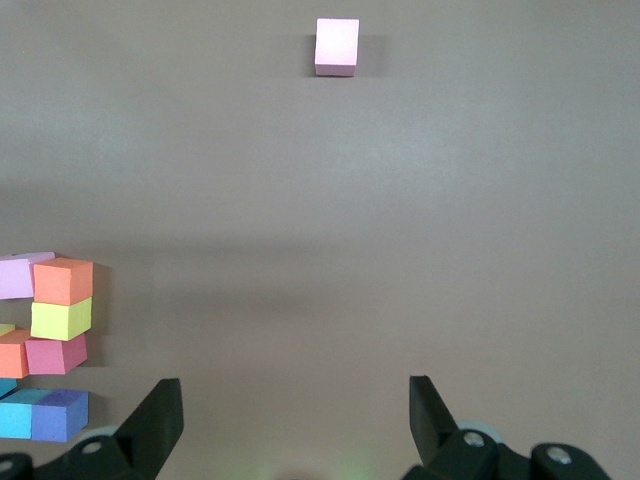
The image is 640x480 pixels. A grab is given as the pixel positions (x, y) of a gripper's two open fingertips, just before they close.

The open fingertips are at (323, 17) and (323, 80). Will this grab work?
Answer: Yes

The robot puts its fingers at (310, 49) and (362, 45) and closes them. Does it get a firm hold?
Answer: Yes

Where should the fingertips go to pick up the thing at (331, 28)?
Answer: [[310, 48], [363, 51]]

